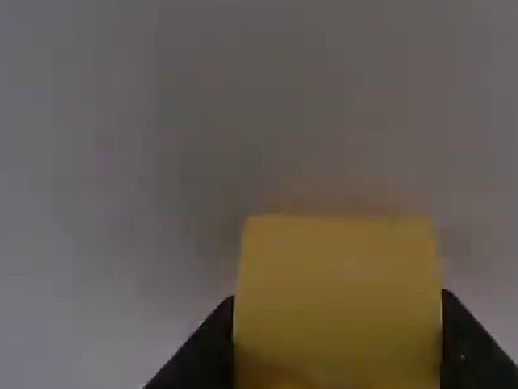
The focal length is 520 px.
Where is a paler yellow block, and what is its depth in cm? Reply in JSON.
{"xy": [338, 305], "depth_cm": 8.0}
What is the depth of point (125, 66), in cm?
8.0
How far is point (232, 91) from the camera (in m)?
0.08
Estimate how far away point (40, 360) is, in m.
0.12
